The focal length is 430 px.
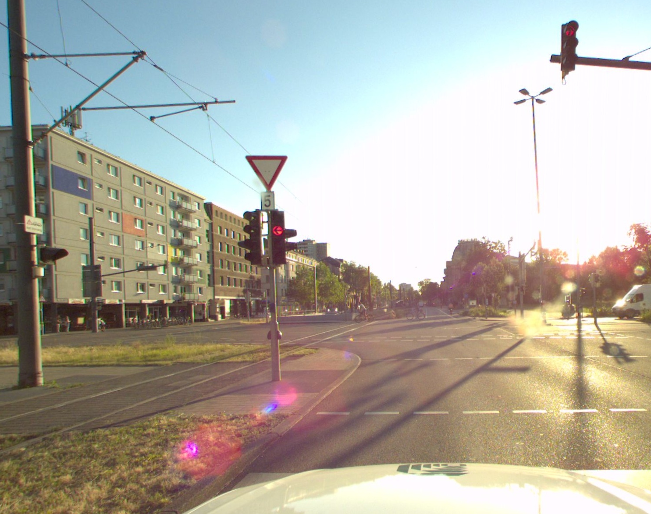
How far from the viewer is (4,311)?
55188 mm

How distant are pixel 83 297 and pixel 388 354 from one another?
45.8 metres

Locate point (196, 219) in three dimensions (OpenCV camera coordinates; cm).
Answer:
(-1996, -564, 7819)

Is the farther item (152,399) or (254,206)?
(254,206)

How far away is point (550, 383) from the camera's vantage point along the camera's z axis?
7.02 m

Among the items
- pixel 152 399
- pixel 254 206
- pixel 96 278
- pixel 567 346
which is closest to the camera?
pixel 152 399

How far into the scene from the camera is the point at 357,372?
9.77 m

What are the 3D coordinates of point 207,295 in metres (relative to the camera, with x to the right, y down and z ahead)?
(-18.99, 6.94, 79.26)

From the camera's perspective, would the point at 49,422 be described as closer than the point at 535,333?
Yes

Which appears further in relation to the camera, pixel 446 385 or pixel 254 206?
pixel 254 206

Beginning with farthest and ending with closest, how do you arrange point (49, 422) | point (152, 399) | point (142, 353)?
1. point (142, 353)
2. point (152, 399)
3. point (49, 422)

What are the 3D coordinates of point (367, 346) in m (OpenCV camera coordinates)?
(1.62, 3.27, 15.49)

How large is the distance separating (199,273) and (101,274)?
69.4ft

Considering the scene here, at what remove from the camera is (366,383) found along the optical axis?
8188 millimetres

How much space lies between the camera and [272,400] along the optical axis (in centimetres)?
709

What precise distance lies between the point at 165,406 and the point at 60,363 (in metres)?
8.75

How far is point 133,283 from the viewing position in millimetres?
62138

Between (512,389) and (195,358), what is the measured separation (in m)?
10.6

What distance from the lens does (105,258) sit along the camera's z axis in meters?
58.1

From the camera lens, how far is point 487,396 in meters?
6.35

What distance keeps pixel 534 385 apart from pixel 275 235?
582 cm

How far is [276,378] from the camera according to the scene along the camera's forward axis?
29.9ft

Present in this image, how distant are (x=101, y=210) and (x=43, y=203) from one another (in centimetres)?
645
